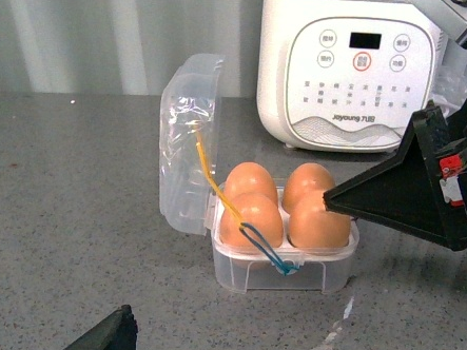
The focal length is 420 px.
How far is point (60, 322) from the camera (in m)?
0.259
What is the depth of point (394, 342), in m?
0.259
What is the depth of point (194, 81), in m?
0.227
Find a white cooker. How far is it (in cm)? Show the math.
Pixel: (354, 37)
Opposite edges: (260, 62), (439, 62)
Size in pixels = 439 − 260 = 179 px
Actual size ≈ 19.1 cm
Depth = focal length × actual size ÷ size in pixels = 420 × 19.1 ÷ 179 = 44.8 cm
